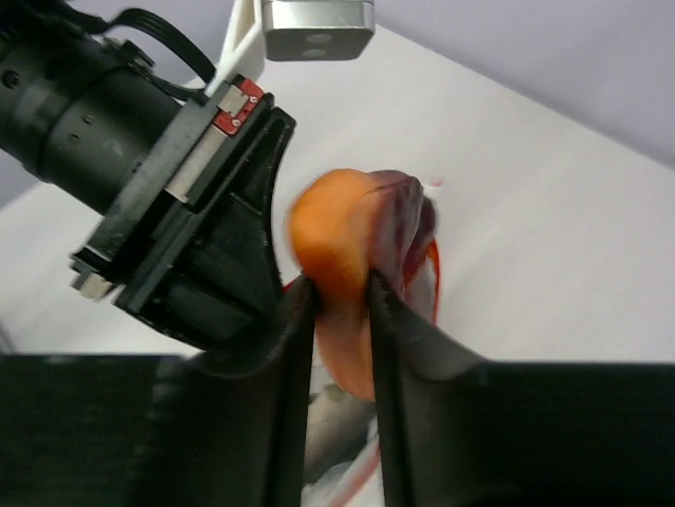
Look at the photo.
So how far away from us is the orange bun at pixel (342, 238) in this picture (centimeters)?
Approximately 14 cm

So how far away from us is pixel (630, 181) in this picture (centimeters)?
Approximately 52 cm

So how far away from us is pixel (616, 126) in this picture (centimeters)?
Approximately 52 cm

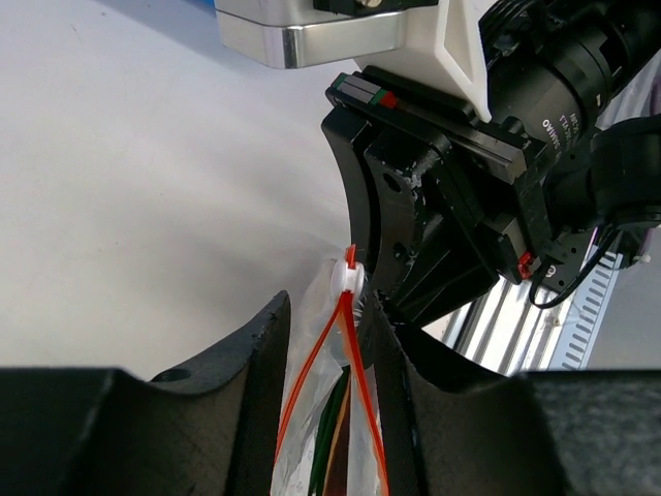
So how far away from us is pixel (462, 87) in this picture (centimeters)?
Approximately 11 cm

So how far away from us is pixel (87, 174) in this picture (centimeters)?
Approximately 40 cm

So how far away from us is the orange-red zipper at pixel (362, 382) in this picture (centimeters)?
Approximately 17 cm

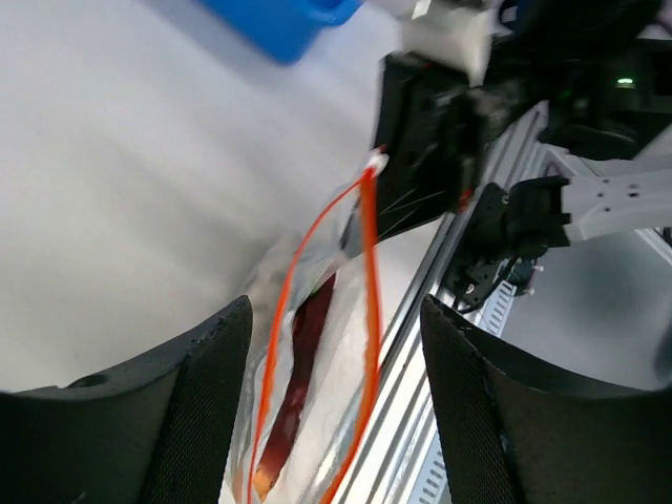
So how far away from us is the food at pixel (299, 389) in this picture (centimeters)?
Approximately 42 cm

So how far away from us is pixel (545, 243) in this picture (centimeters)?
Approximately 48 cm

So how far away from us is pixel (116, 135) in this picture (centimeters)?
Approximately 43 cm

